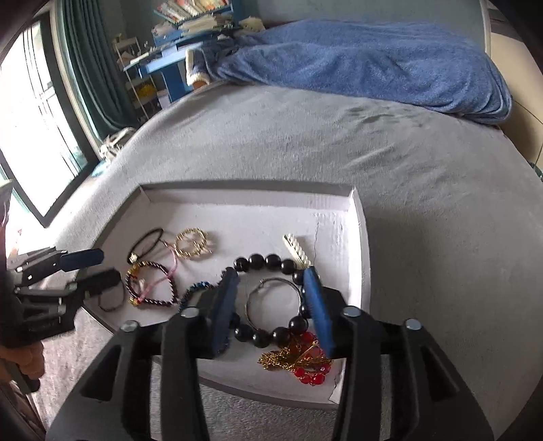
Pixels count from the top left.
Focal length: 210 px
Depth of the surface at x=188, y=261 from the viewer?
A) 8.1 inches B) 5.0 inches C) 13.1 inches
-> A) 8.1 inches
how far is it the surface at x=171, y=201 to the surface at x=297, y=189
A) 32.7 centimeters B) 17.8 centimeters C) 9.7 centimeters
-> B) 17.8 centimeters
